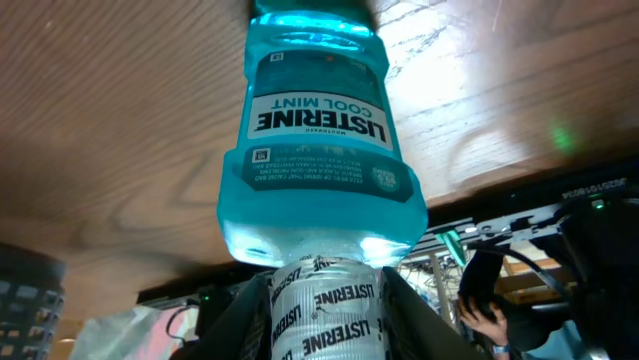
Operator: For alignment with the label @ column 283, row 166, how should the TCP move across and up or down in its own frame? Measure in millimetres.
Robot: Go 11 mm left and 30 mm up.
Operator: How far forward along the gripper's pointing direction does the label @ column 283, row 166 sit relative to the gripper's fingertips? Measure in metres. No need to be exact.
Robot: About 0.03 m along the axis.
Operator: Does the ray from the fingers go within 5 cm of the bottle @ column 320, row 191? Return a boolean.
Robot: True
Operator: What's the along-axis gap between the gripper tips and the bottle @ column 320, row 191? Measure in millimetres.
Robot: The bottle @ column 320, row 191: 20 mm.
